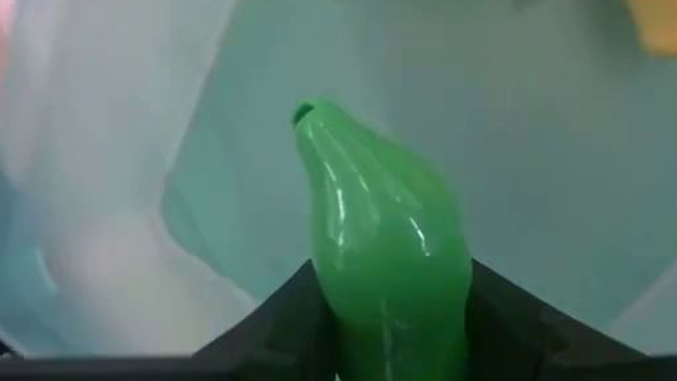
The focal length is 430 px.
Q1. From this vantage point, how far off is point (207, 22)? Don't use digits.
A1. Fifteen centimetres.

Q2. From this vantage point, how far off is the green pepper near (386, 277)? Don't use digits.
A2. Seven centimetres.

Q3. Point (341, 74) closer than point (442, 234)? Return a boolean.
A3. False

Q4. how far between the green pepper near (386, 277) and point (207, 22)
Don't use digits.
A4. Twelve centimetres.

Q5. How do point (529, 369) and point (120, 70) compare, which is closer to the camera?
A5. Point (529, 369).

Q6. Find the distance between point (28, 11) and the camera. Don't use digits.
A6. Eighteen centimetres.

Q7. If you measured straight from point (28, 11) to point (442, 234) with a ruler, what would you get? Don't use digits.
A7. Twenty centimetres.

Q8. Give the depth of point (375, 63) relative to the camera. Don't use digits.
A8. Fourteen centimetres.

